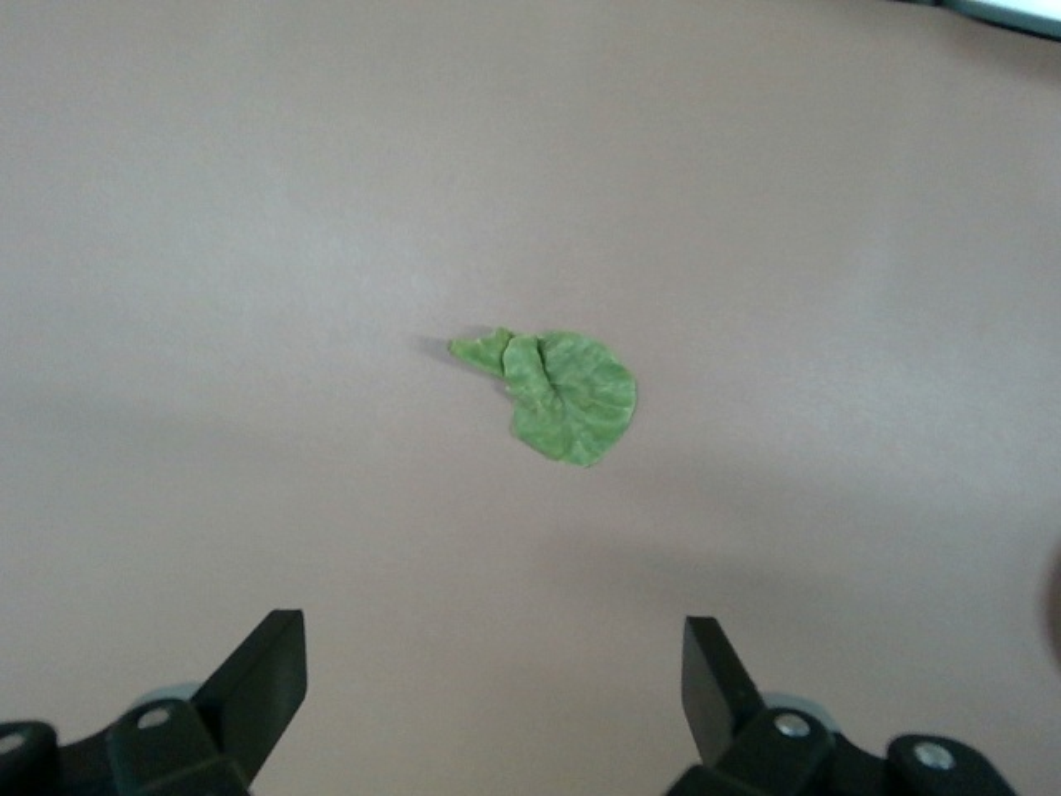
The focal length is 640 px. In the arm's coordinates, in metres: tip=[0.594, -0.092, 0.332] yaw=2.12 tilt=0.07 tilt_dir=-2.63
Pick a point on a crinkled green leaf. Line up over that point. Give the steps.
Crinkled green leaf: at (572, 390)
Where the gripper would land: (522, 474)
Offset right in the picture ≈ 0.041 m
Offset up in the picture ≈ 0.065 m
Picture right, in the arm's axes = (cos(yaw), sin(yaw)) = (cos(2.12), sin(2.12)) = (-0.522, 0.853)
Picture up, in the arm's axes = (-sin(yaw), cos(yaw)) = (-0.853, -0.522)
Move = offset right * picture right + offset up * picture up = 0.041 * (-0.522, 0.853) + 0.065 * (-0.853, -0.522) = (-0.077, 0.001) m
Target = tip + move = (0.594, -0.092) + (-0.077, 0.001) = (0.517, -0.091) m
Distance to move = sqrt((-0.077)^2 + 0.001^2) = 0.077 m
Lined up before the move (within 0.02 m)? 0.077 >= 0.02, so no
